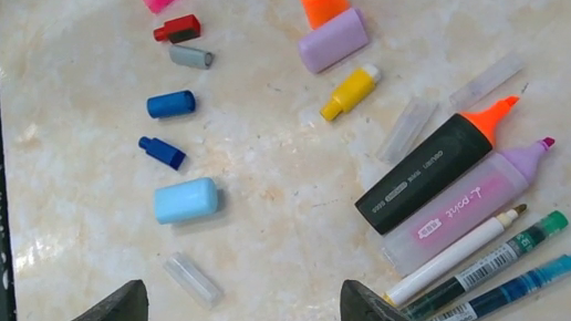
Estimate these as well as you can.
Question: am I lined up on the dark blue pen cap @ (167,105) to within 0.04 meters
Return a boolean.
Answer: False

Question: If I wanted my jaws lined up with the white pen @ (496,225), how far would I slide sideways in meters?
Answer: Right by 0.125 meters.

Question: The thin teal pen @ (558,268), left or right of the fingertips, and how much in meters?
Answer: Right by 0.148 meters.

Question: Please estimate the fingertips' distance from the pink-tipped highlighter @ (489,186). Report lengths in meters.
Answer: About 0.157 meters.

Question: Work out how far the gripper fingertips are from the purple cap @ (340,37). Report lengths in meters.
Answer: About 0.200 meters.

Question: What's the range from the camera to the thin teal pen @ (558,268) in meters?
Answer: About 0.226 meters.

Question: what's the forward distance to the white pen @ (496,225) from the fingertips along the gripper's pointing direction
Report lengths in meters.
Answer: About 0.075 meters.

